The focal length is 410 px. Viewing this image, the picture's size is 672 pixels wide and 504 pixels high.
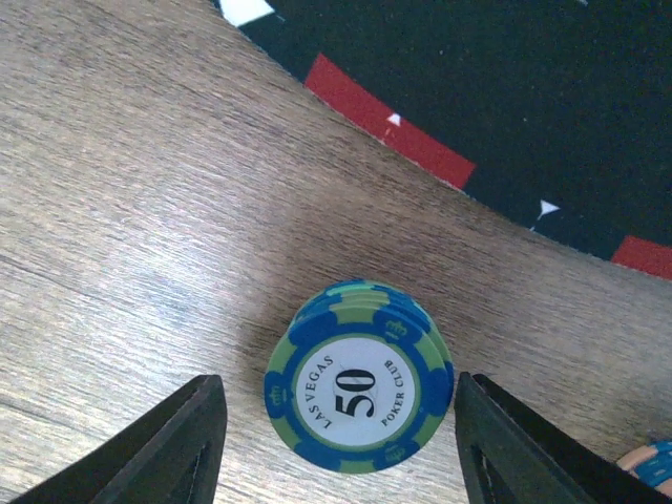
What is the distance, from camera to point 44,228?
0.10 meters

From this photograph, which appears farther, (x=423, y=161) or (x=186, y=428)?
(x=423, y=161)

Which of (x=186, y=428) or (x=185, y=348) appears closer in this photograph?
(x=186, y=428)

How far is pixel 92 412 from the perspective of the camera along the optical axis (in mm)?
113

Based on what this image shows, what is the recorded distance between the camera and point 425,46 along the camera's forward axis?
9.2 cm

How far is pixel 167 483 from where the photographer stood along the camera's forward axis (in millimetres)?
67

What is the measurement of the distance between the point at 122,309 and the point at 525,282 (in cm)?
10.5

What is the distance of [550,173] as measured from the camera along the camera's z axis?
9.6 cm

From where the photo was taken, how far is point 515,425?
68 millimetres

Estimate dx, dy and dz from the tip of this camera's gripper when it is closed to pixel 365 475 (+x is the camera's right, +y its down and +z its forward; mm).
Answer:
(7, 29, 20)

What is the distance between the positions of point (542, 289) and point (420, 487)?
2.57 inches

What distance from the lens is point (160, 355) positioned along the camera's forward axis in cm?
10.9

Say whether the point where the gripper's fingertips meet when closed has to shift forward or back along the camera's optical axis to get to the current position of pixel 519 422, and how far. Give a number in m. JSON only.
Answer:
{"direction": "back", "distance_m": 0.027}

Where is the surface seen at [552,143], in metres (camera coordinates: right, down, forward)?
(0.051, -0.025, 0.095)

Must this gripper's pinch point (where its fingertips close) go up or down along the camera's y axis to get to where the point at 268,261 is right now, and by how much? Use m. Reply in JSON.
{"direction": "up", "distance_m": 0.032}

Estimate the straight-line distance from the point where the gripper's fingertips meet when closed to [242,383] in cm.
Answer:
3.1

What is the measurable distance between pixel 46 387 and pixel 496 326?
0.12 m

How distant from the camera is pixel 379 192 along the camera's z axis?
0.10 metres

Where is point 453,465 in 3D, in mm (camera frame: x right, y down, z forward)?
(33, 60, 114)

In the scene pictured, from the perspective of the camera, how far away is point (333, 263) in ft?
0.34

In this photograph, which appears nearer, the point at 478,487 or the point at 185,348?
the point at 478,487

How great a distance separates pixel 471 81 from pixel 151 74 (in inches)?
2.94

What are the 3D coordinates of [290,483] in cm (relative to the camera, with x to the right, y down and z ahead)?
(-1.2, 6.6, 11.6)

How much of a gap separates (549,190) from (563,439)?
0.189 feet

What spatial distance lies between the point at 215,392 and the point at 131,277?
0.04 metres
